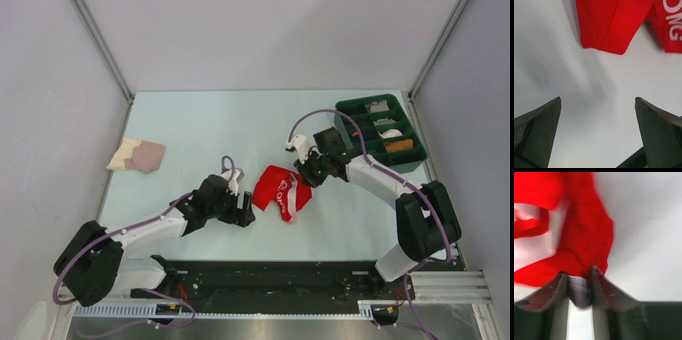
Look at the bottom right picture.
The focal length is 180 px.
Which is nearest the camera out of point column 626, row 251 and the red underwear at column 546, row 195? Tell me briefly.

The red underwear at column 546, row 195, by the look of it.

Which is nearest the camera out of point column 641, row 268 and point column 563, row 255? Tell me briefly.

Point column 563, row 255, by the look of it.

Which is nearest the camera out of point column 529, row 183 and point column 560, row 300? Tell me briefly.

Point column 560, row 300, by the look of it.

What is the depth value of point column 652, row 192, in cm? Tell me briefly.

Its depth is about 20.0 cm.

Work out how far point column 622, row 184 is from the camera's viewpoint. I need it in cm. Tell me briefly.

It's roughly 19.6 cm from the lens.

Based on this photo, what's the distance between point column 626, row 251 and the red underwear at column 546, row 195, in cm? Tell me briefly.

About 11.9 cm.

